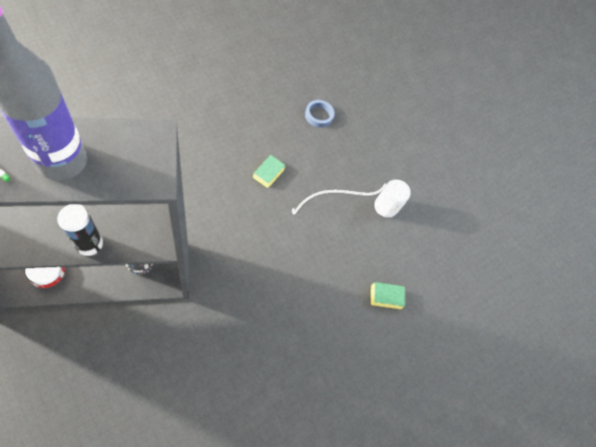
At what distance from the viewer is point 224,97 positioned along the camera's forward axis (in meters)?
1.554

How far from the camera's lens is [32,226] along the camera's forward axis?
0.970m

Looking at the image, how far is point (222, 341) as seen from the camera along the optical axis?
4.006 ft

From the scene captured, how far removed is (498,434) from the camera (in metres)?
1.242

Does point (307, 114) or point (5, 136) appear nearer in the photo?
point (5, 136)

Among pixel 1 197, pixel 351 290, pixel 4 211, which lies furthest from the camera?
pixel 351 290

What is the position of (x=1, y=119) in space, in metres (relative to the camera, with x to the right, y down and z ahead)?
(-0.477, -0.167, 0.756)

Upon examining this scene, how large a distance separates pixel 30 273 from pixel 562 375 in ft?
4.800

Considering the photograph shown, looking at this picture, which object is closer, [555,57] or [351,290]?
[351,290]

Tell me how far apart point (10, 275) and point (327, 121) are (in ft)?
3.327

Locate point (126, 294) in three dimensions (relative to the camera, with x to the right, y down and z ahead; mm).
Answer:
(-444, 184, 1215)

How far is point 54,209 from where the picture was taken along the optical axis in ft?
3.260

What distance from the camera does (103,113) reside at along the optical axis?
1449 millimetres

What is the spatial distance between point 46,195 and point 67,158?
0.234 feet

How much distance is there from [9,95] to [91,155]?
20.5cm

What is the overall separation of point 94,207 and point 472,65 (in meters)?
1.495

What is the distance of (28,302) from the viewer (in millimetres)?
1166

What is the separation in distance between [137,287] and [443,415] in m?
0.871

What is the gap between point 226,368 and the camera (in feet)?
3.920

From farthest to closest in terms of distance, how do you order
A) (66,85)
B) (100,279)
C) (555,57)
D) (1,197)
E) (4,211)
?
(555,57)
(66,85)
(100,279)
(4,211)
(1,197)

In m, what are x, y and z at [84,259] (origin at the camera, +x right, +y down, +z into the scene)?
(-0.436, 0.073, 0.960)

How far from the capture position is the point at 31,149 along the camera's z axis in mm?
656

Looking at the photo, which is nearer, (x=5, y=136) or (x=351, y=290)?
(x=5, y=136)
